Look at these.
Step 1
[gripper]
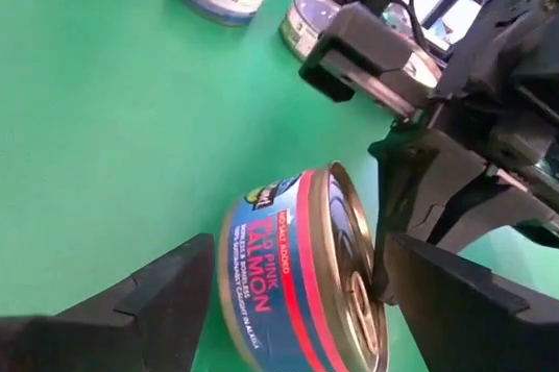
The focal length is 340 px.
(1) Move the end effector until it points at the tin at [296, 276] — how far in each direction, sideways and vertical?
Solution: 3 millimetres left, 11 millimetres down
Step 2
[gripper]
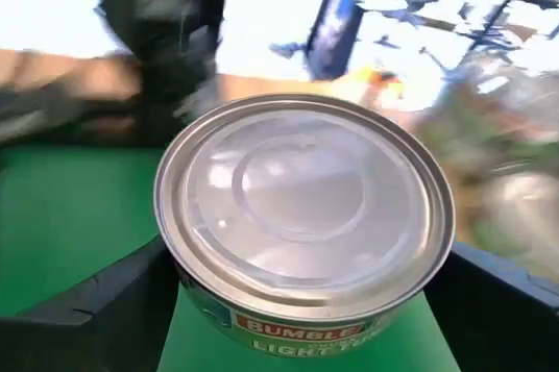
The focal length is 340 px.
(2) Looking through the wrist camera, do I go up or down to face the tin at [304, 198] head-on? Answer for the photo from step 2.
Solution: up
